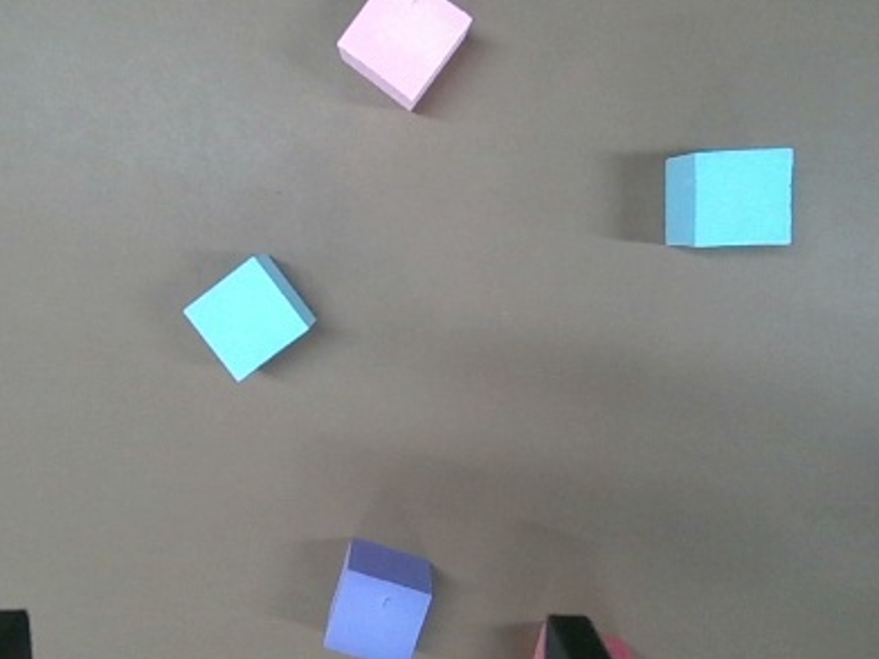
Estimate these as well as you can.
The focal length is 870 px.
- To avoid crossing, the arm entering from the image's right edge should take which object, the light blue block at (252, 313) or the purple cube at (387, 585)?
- the purple cube
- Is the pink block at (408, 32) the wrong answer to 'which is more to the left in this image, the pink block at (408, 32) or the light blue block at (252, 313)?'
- yes
